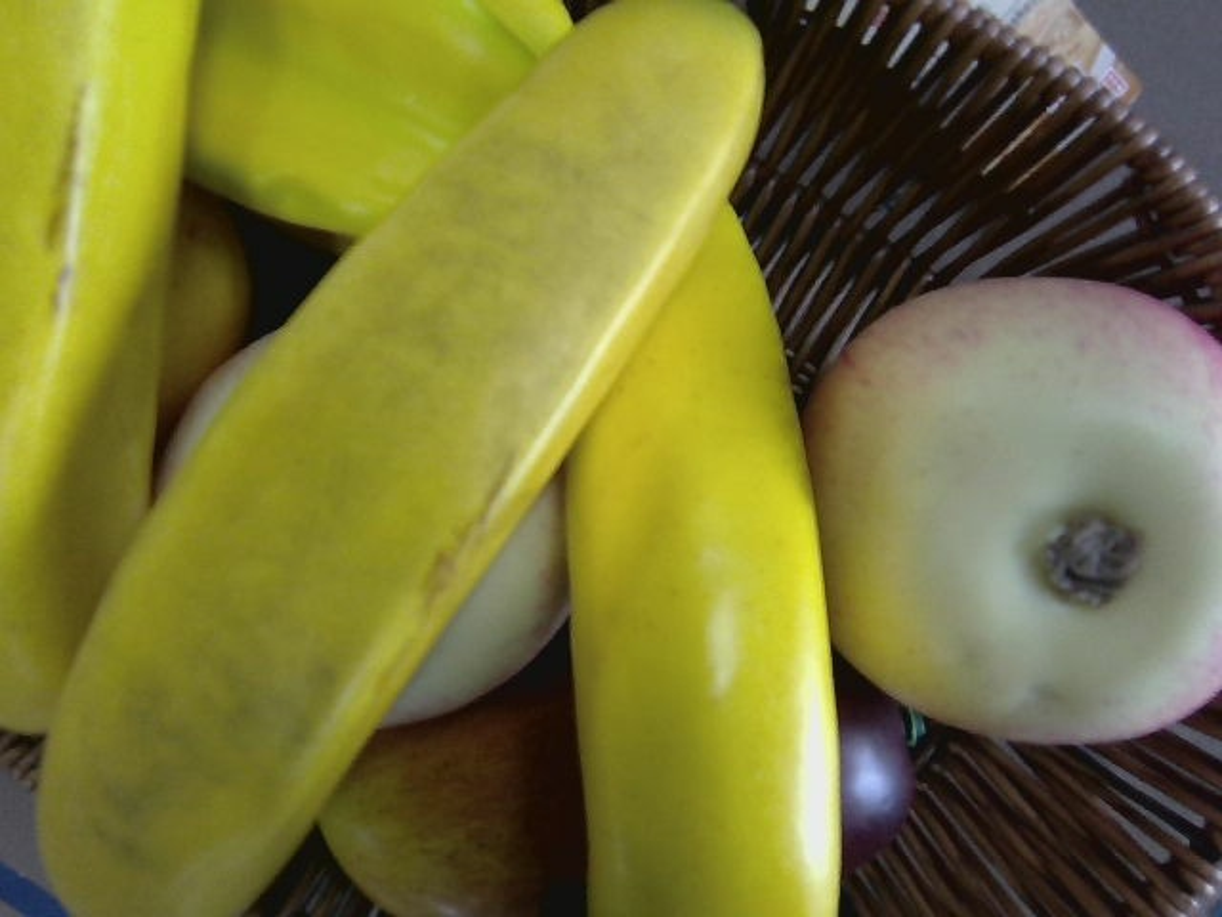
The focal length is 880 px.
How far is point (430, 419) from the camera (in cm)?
11.0
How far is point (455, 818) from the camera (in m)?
0.163
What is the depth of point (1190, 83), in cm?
19.3
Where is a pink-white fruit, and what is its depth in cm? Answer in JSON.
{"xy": [1016, 434], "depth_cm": 12.8}
